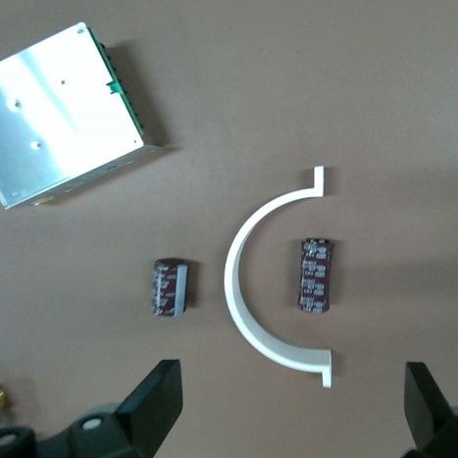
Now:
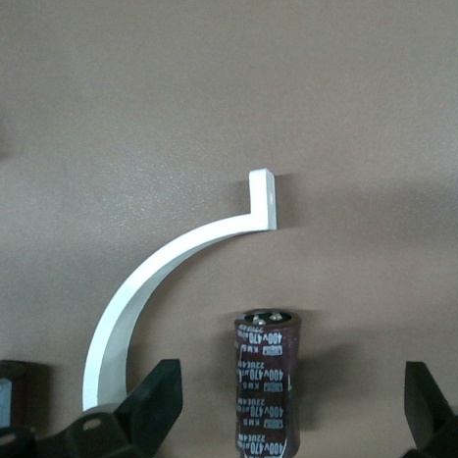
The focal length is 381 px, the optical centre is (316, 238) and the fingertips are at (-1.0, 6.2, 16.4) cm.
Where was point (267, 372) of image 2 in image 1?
[317, 266]
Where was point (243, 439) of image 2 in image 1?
[303, 300]
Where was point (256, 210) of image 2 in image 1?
[317, 186]
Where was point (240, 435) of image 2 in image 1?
[301, 297]
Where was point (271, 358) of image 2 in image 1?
[320, 260]
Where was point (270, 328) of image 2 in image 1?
[320, 245]
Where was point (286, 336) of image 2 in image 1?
[328, 250]
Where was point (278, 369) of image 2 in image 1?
[323, 265]
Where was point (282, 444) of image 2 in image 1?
[323, 303]
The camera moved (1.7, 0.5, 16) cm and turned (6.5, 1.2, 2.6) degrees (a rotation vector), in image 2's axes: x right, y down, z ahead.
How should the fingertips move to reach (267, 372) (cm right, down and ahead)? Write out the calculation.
Same point in image 1: (317, 266)
Lens distortion: small
Without the rotation = (317, 266) rotated by (-6.5, -1.2, -2.6) degrees = (311, 310)
Parallax in y = 310 - 372 = -62 px
Pixels from centre = 310 - 238 = 72 px
Depth = (focal length × move down - pixels from centre × move ahead) / parallax = (381 × 0.5 - 72 × 16) / (-62) = (190.5 - 1152) / (-62) = -961.5 / (-62) = 15.5 cm
Right of the camera = (x - centre x) × depth / focal length = (267 - 316) × 15.5 / 381 = -2.0 cm
Down from the camera = (y - centre y) × depth / focal length = (372 - 238) × 15.5 / 381 = 5.5 cm
Offset = (right, down, depth) - fingertips = (-2.0, 5.5, 15.5) - (-1.0, 6.2, 16.4) = (-1.0, -0.7, -0.9) cm
Is that point where the fingertips would close? yes
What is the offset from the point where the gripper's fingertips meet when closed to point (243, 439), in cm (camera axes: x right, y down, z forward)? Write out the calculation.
Same point in image 1: (303, 300)
Lens distortion: small
Without the rotation = (303, 300) rotated by (-6.5, -1.2, -2.6) degrees = (298, 346)
Parallax in y = 346 - 439 = -93 px
Pixels from centre = 346 - 238 = 108 px
Depth = (focal length × move down - pixels from centre × move ahead) / parallax = (381 × 0.5 - 108 × 16) / (-93) = (190.5 - 1728) / (-93) = -1537.5 / (-93) = 16.5 cm
Right of the camera = (x - centre x) × depth / focal length = (243 - 316) × 16.5 / 381 = -3.2 cm
Down from the camera = (y - centre y) × depth / focal length = (439 - 238) × 16.5 / 381 = 8.7 cm
Offset = (right, down, depth) - fingertips = (-3.2, 8.7, 16.5) - (-1.0, 6.2, 16.4) = (-2.2, 2.5, 0.1) cm
Is that point where the fingertips would close? no
